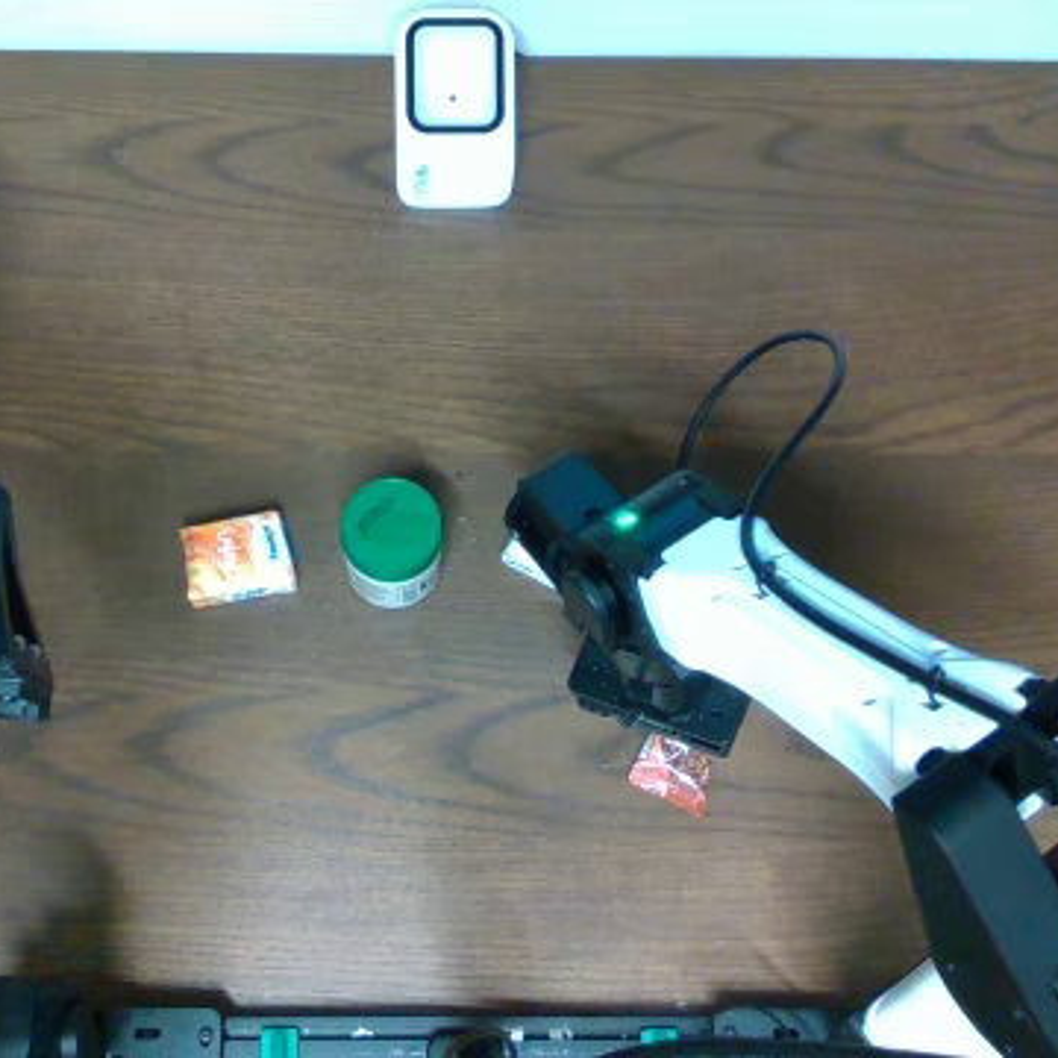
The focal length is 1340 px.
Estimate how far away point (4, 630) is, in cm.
46.0
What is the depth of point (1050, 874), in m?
0.45
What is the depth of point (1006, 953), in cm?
44.2
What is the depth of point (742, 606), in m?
0.56
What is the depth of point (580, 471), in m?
0.72
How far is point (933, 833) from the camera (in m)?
0.44
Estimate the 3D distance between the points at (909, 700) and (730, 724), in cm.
28.1
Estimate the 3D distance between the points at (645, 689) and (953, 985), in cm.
26.5
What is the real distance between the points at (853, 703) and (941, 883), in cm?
7.3
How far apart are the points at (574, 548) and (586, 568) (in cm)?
1.6
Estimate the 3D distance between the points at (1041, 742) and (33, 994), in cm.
50.6
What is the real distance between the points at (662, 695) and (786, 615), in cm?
20.4
